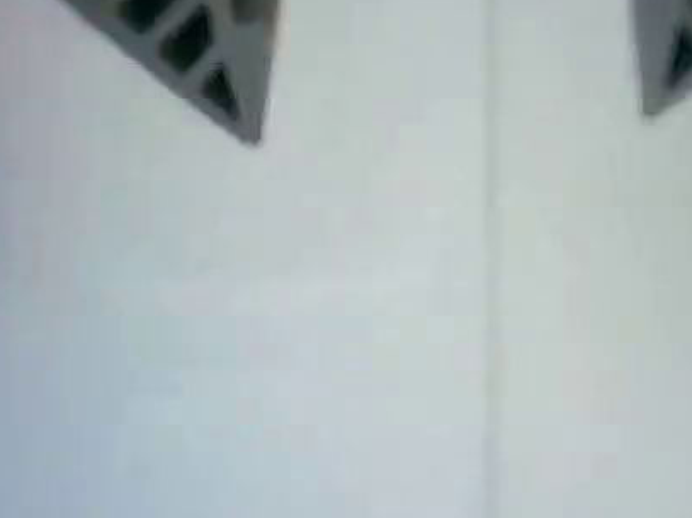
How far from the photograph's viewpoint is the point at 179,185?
0.292 meters

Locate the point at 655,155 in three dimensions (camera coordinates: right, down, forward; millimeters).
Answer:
(110, -37, 271)

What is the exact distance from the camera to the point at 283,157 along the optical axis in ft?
0.952

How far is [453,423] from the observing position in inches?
9.92

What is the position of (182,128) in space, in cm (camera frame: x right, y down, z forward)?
(-6.3, -5.0, 29.9)

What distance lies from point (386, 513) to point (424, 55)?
0.554 ft

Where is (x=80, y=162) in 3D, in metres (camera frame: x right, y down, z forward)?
(-0.102, -0.037, 0.301)

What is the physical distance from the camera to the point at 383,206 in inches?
11.00

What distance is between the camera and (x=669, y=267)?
0.258 m

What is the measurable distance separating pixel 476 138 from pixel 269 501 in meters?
0.147

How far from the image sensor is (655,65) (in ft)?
0.253

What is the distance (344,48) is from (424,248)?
0.089 meters

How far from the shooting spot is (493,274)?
26.6 centimetres

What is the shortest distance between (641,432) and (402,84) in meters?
0.151

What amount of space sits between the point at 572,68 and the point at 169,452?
0.656 ft

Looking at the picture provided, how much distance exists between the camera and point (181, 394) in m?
0.268

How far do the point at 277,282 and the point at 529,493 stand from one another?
11.1 centimetres

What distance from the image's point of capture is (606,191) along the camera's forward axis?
0.270 m
